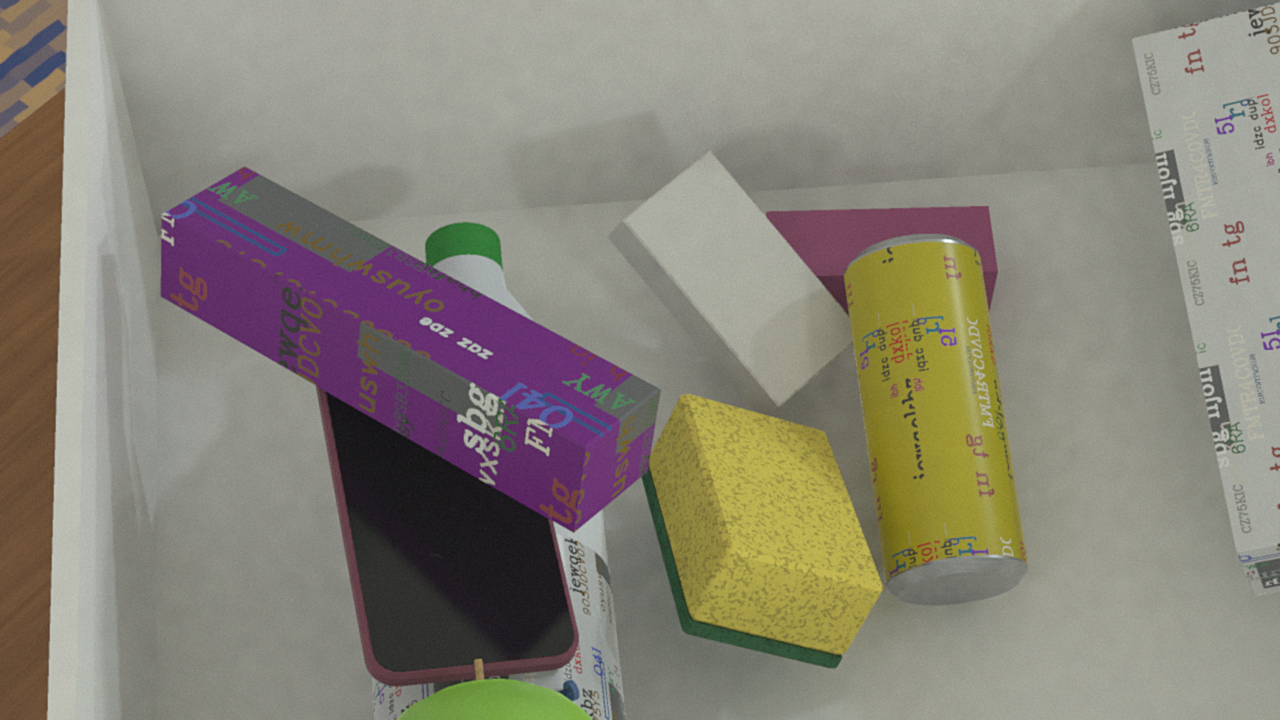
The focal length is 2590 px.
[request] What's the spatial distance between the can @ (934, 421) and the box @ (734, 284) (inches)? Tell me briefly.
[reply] I'd say 4.0 in.
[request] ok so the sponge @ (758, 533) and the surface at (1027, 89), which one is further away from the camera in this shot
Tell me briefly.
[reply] Farther: the surface at (1027, 89)
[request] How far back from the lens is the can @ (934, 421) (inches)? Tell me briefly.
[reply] The can @ (934, 421) sits about 37.7 in away.
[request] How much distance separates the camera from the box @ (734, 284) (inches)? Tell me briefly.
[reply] That's 39.6 in.
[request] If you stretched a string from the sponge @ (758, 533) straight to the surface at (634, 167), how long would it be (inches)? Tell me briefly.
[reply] They're about 8.8 in apart.
